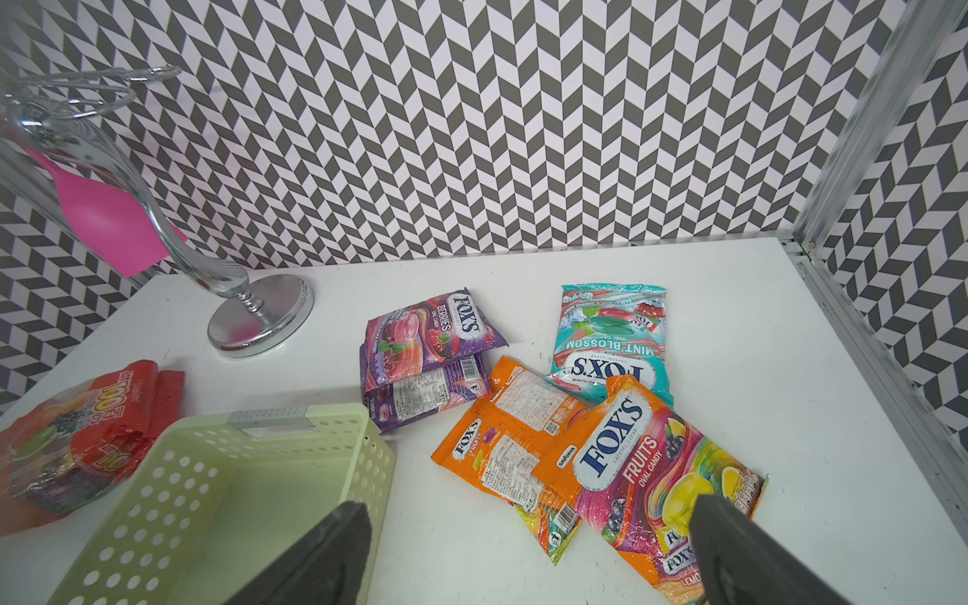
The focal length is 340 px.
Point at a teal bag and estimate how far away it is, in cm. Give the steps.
Location: (610, 336)
Opposite edges: (555, 340), (665, 345)
Apparent size = sqrt((665 - 555)**2 + (345 - 340)**2) = 110 px
Physical size ~ 12.7 cm
Distance from the camera = focal length * physical size / apparent size = 340 * 12.7 / 110 = 39.3 cm
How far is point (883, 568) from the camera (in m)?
0.263
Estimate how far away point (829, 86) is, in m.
0.399
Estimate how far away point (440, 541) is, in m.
0.314
